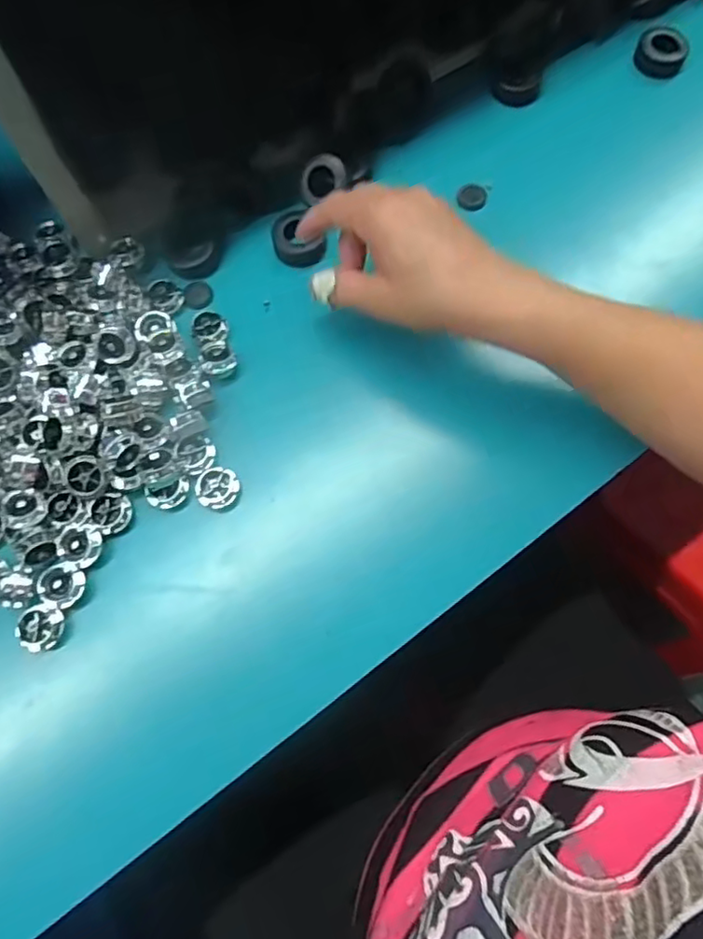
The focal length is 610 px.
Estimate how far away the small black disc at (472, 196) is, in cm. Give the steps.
Edges: (456, 197), (488, 197)
Real span: about 2.4 cm
Span in pixels = 488 - 456 = 32 px
Distance = focal length * real span / span in pixels = 610 * 2.4 / 32 = 45.8 cm
